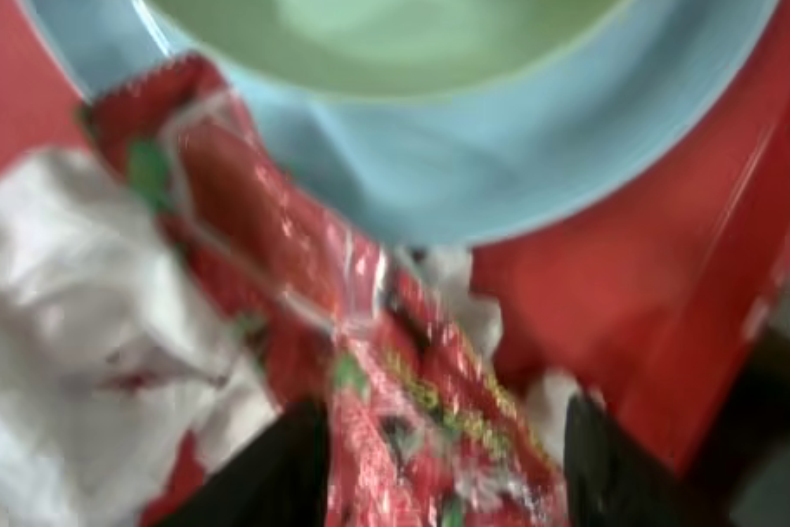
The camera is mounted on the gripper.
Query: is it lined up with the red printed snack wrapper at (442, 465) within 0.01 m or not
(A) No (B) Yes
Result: A
